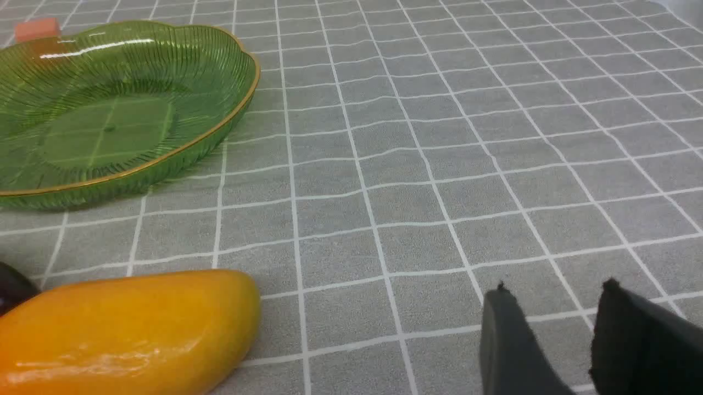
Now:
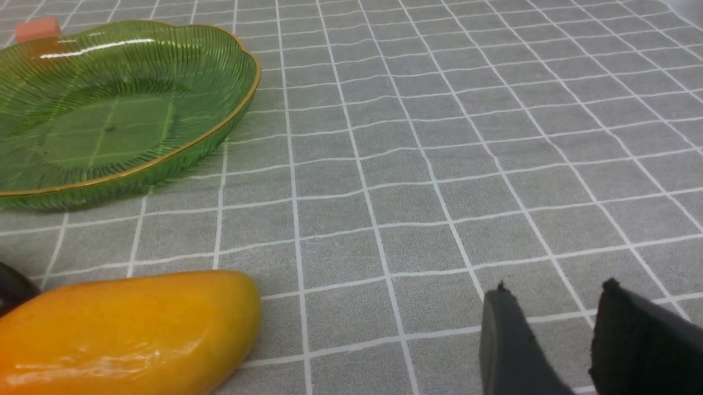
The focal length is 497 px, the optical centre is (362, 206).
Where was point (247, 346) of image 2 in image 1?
[246, 345]
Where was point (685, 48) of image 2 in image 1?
[683, 49]
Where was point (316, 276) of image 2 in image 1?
[314, 276]
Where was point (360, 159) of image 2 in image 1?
[359, 159]
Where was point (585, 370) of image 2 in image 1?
[583, 368]
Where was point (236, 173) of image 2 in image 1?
[235, 173]
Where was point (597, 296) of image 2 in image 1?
[595, 296]
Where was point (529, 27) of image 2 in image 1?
[527, 28]
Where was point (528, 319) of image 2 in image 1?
[527, 318]
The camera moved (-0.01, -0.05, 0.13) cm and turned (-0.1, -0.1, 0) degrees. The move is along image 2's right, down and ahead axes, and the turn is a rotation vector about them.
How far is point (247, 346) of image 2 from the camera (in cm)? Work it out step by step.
Match in image 1: (246, 345)
Lens distortion: small
Without the rotation = (246, 345) rotated by (0.1, 0.1, 0) degrees = (247, 344)
Parallax in y = 344 - 346 = -2 px, too small to triangulate
Depth by eye ≈ 21.8 cm
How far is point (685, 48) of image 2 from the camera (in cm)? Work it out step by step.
Match in image 1: (683, 49)
Lens distortion: small
Without the rotation = (683, 49) rotated by (0.1, 0.1, 0) degrees = (684, 48)
Parallax in x = 684 - 685 = -1 px, too small to triangulate
Depth by eye ≈ 49.8 cm
